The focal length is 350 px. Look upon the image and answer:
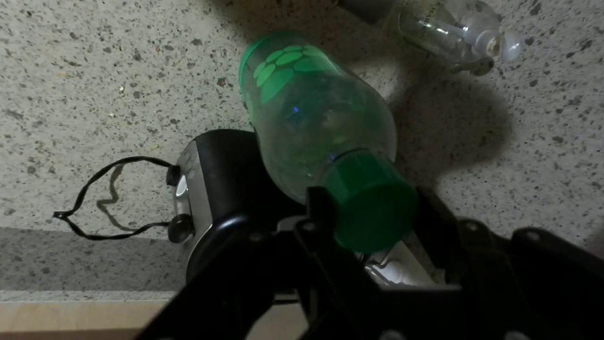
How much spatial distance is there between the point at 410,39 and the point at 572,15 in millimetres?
179

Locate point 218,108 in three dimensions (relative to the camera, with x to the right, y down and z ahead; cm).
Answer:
(-11.7, -8.5, 46.9)

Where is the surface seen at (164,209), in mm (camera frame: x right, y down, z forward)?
(-214, 59, 530)

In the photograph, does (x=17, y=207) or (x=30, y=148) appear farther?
(x=17, y=207)

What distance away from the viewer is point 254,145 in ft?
1.55

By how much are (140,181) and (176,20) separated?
22.7 cm

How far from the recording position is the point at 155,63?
409 mm

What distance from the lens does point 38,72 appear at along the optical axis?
0.37m

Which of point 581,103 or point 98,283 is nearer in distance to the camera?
point 581,103

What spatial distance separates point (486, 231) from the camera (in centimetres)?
12.3

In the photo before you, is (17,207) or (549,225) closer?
(549,225)

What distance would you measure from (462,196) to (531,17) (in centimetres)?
24.2

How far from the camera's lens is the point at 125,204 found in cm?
50.2

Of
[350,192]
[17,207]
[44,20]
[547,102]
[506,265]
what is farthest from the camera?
[17,207]

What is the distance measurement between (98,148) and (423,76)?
0.48 meters

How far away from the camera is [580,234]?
1.205 feet

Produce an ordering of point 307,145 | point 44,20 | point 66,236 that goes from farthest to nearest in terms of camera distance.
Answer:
point 66,236 → point 44,20 → point 307,145

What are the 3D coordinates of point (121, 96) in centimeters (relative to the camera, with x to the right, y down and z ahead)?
(-21.9, -8.9, 41.6)

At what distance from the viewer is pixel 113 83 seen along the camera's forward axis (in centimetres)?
40.5

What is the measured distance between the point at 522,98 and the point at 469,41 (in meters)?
0.10

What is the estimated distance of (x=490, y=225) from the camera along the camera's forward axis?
1.421 feet

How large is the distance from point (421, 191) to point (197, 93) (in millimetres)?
364

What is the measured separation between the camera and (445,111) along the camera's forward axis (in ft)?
1.70
